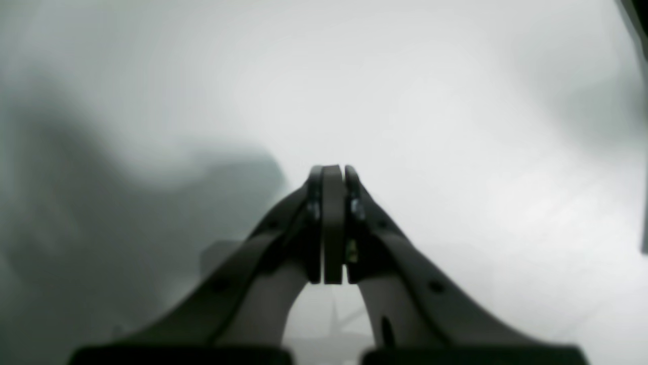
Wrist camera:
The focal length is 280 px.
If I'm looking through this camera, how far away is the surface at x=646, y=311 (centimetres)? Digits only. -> 13.2
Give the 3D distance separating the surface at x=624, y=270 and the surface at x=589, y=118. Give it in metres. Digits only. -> 0.078
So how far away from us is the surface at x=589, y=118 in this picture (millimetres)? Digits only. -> 135
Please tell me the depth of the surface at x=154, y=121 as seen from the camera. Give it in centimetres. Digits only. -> 17.3
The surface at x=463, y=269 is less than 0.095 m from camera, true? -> no
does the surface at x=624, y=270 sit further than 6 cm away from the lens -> yes
